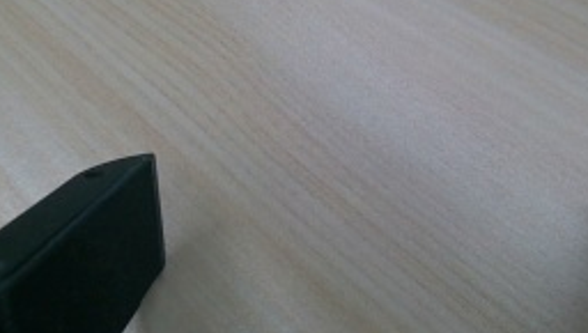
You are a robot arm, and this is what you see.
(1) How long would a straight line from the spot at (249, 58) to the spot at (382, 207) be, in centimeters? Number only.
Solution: 4.8
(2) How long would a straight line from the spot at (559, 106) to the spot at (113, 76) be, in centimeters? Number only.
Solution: 10.2
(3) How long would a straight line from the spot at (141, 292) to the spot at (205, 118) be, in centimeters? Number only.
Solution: 4.3
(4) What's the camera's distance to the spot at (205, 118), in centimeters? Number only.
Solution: 11.3
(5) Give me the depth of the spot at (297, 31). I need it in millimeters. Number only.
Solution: 121
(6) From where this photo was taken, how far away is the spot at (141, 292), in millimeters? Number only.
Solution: 83
